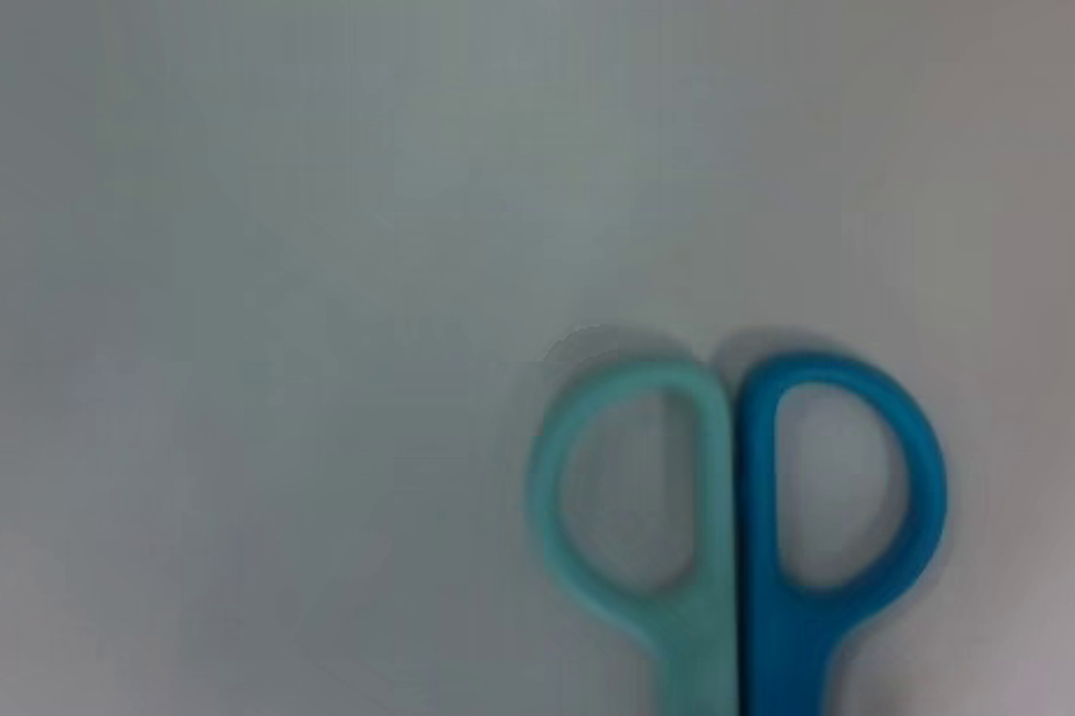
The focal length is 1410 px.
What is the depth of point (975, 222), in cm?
18.5
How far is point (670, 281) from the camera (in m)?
0.186
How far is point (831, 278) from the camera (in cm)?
18.5
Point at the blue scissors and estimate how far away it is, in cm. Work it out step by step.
Location: (754, 675)
Edge pixels: (539, 542), (938, 542)
Size in pixels = 938 - 539 = 399 px
True size ≈ 5.1 cm
Depth = focal length * true size / size in pixels = 1410 * 5.1 / 399 = 18.0 cm
